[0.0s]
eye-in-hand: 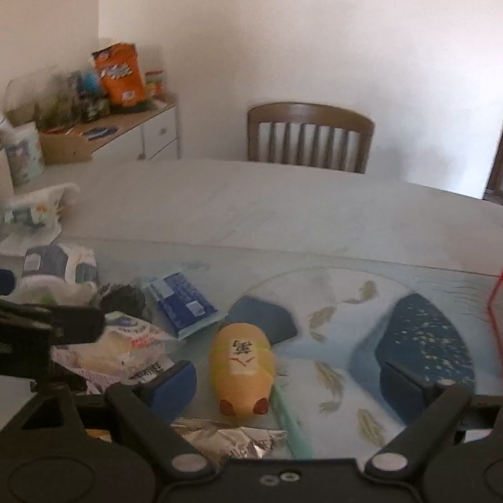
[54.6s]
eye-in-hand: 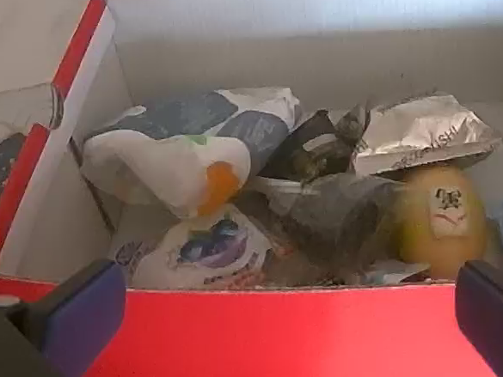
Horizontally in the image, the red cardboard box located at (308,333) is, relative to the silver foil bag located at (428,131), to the left.
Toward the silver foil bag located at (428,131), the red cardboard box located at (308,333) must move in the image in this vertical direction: up.
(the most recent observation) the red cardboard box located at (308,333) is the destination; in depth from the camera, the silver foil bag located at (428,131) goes closer
